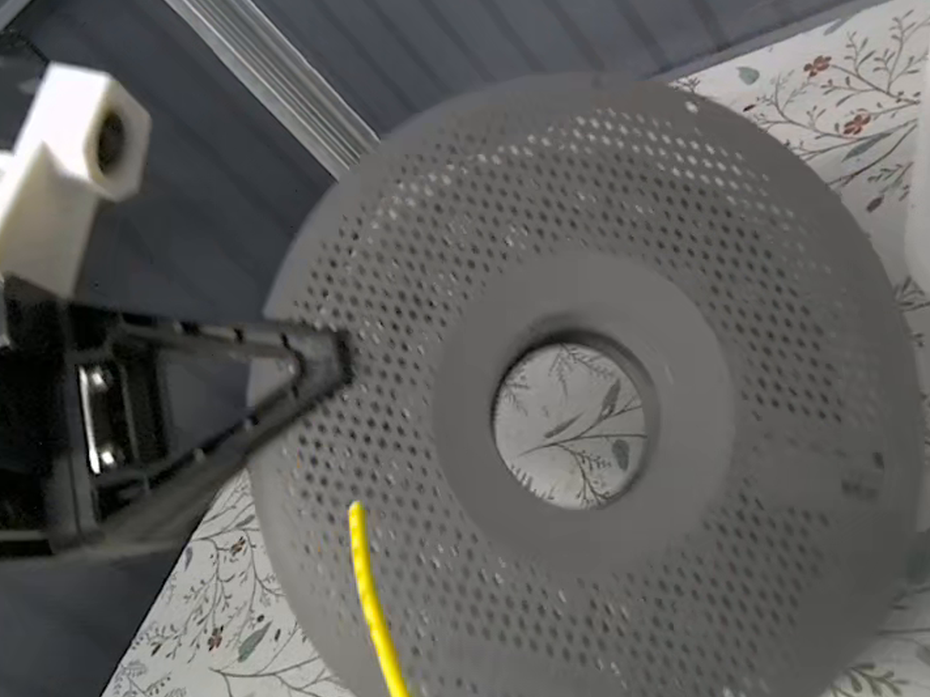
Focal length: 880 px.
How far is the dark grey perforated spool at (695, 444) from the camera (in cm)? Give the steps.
Real size ≈ 16.9 cm
Edge pixels: (328, 404), (918, 469)
Apparent size = √((918 − 328)² + (469 − 404)²) = 594 px
Depth = focal length × real size ÷ apparent size = 880 × 16.9 ÷ 594 = 25.0 cm
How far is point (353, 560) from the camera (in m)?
0.248
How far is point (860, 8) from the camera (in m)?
0.592
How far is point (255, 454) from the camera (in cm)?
25.6
